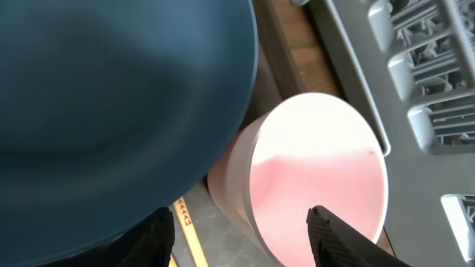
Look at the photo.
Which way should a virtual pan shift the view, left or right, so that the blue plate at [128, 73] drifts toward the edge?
right
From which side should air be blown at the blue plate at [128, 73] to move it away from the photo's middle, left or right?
right
